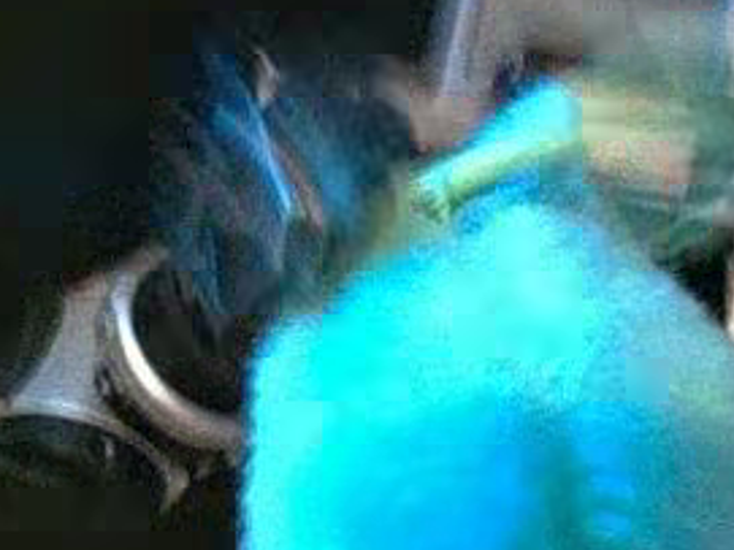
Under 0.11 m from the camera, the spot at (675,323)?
Yes.

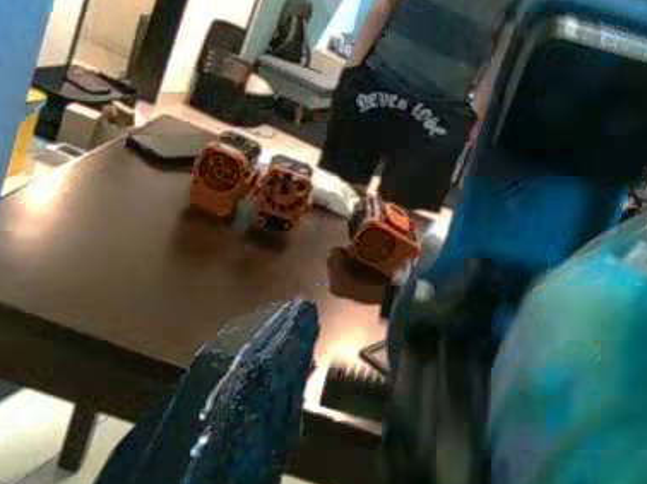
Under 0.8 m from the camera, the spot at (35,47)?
Yes.

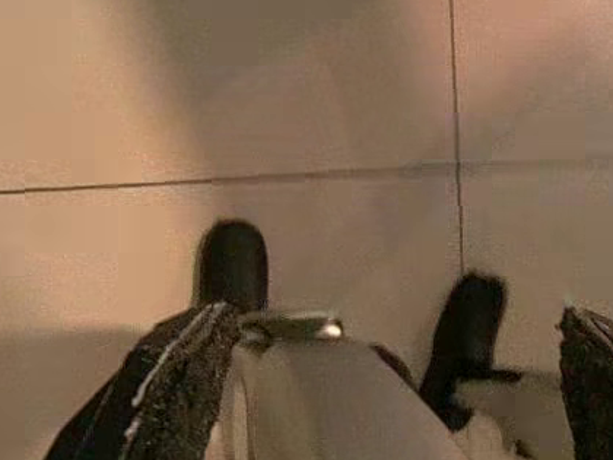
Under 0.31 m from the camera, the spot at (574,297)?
No.

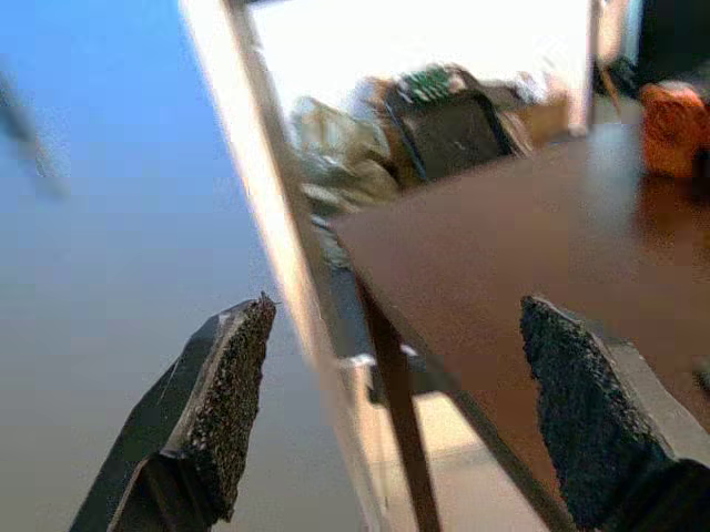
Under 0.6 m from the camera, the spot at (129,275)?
Yes.

